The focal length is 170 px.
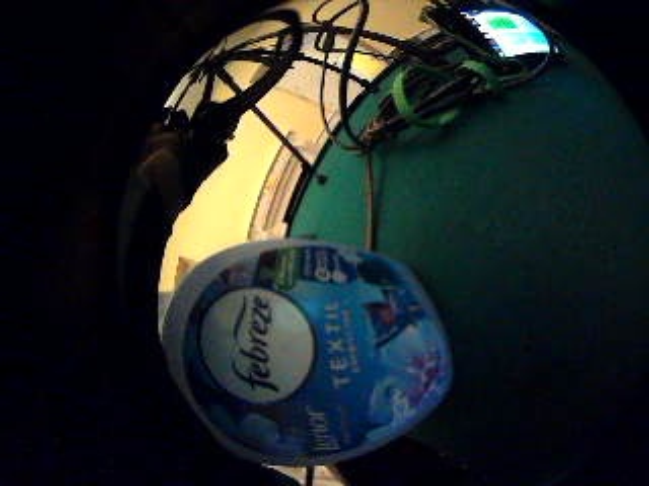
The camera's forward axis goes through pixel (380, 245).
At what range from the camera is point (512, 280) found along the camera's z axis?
0.216ft

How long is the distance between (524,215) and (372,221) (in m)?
0.144

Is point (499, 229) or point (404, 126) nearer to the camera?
point (499, 229)

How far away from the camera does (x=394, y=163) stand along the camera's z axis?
185 millimetres

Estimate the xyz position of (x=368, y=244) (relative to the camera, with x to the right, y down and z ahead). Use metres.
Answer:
(-0.013, -0.001, 0.170)

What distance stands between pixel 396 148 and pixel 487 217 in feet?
0.518

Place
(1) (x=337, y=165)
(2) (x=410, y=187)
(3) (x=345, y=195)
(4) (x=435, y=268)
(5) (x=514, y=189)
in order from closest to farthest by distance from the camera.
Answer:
(5) (x=514, y=189)
(4) (x=435, y=268)
(2) (x=410, y=187)
(3) (x=345, y=195)
(1) (x=337, y=165)

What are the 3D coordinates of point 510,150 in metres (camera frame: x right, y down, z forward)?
(0.088, -0.064, 0.077)

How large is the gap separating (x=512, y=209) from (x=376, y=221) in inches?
5.25

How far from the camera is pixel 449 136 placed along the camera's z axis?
12.6cm

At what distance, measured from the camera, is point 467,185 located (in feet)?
0.334

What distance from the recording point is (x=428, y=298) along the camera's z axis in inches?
3.93

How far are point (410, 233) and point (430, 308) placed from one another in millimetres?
63

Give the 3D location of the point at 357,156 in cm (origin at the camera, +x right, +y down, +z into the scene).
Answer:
(-4.6, -18.2, 30.9)

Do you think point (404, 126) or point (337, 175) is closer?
point (404, 126)

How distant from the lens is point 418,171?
147 mm

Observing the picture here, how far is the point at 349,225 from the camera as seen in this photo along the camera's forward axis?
0.236m

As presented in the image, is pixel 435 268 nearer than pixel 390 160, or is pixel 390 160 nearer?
pixel 435 268

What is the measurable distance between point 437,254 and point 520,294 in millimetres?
60

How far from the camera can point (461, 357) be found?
0.073 meters

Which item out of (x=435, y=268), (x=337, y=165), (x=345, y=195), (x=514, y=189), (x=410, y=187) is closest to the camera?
(x=514, y=189)

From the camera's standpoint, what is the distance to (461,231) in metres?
0.098

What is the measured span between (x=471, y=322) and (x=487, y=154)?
0.371ft
